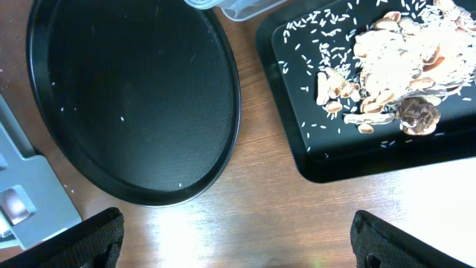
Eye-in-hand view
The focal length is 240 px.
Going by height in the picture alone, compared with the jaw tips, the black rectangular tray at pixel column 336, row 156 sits higher.
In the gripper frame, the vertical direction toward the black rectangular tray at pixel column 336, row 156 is down.
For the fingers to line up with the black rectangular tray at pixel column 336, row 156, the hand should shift 5 in to the right.
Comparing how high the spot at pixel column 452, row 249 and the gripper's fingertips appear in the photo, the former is lower.
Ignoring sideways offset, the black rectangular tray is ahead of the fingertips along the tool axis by 7 in.
